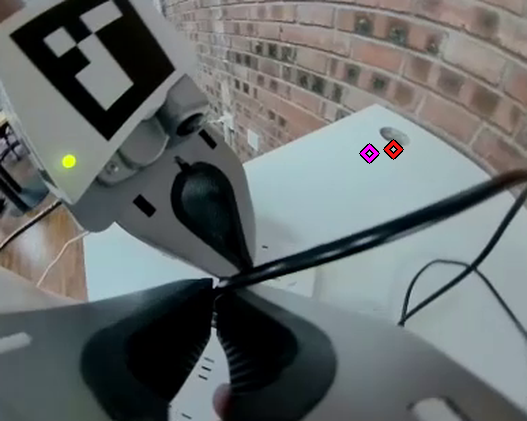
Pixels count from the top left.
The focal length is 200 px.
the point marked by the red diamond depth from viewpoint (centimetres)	31.7
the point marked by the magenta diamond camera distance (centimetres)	30.9
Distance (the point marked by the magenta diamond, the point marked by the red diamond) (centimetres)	5.3
